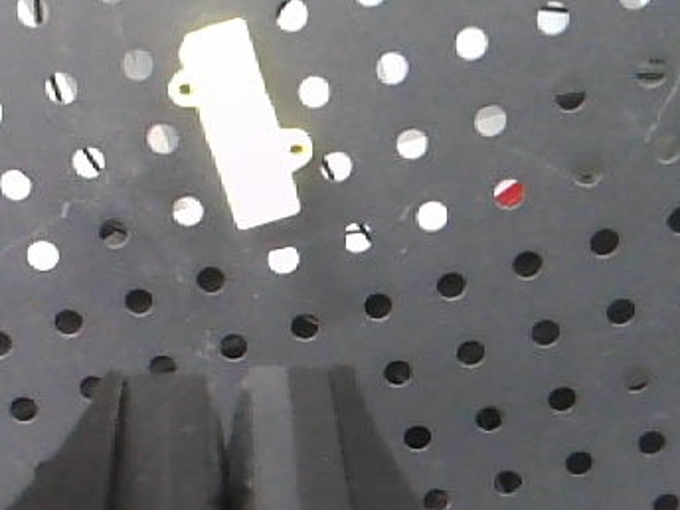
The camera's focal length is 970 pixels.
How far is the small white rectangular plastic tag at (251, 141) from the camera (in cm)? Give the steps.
Physical size ~ 3.9 cm
Edge pixels: (196, 32), (290, 217)
Size in the image = sqrt((290 - 196)**2 + (217 - 32)**2) = 208 px
Depth = focal length * physical size / size in the image = 970 * 3.9 / 208 = 18.2 cm
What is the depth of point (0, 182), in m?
0.194
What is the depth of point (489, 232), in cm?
19.5
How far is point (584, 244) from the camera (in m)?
0.196
